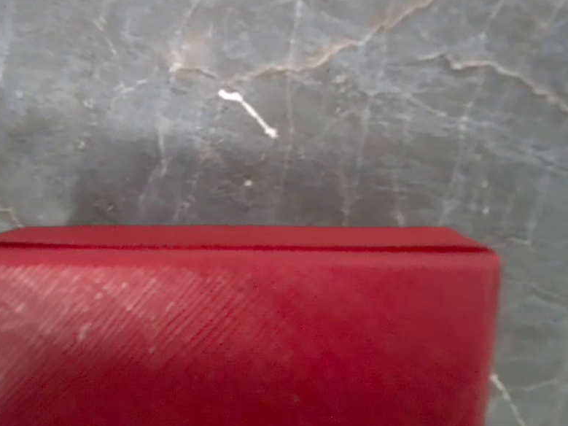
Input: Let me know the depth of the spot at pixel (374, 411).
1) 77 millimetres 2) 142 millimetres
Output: 1
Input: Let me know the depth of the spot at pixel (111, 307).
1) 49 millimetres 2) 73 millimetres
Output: 2
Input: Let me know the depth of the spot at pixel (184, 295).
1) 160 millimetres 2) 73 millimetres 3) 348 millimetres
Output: 2
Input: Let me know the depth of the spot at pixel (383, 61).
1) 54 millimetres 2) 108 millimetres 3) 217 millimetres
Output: 2
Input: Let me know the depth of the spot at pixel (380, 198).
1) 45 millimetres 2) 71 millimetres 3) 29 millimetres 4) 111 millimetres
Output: 4
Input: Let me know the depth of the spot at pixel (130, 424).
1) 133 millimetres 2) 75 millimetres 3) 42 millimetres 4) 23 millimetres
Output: 2
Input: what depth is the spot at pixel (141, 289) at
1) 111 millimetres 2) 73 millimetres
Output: 2
